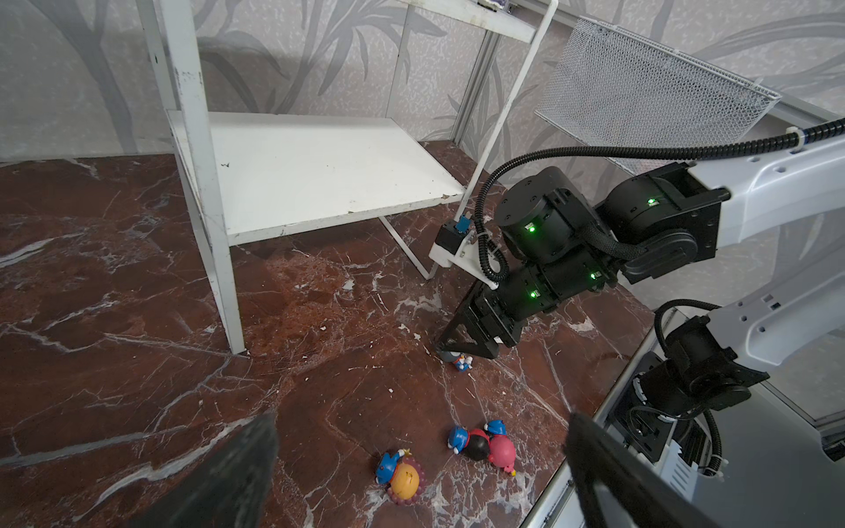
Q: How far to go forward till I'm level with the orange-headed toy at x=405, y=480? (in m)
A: 0.102 metres
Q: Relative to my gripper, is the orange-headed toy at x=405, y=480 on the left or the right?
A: left
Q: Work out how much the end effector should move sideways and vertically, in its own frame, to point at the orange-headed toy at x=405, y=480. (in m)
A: 0.013 metres to the left, then 0.208 metres down
